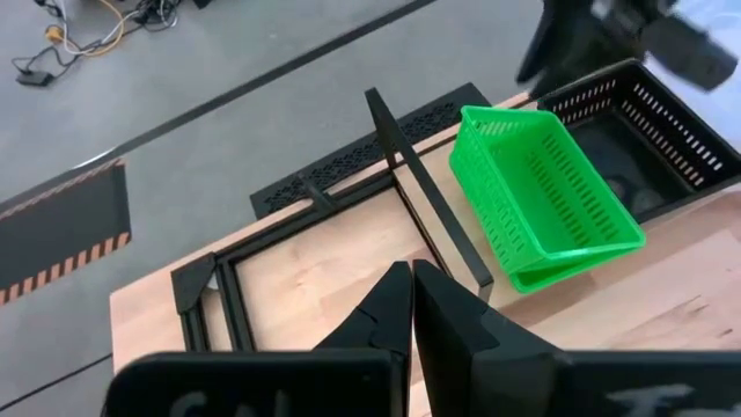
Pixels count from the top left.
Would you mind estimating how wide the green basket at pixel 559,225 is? Just about 115 millimeters.
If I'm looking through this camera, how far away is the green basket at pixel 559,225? About 360 millimeters from the camera.
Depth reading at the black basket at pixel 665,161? Looks like 394 millimeters.
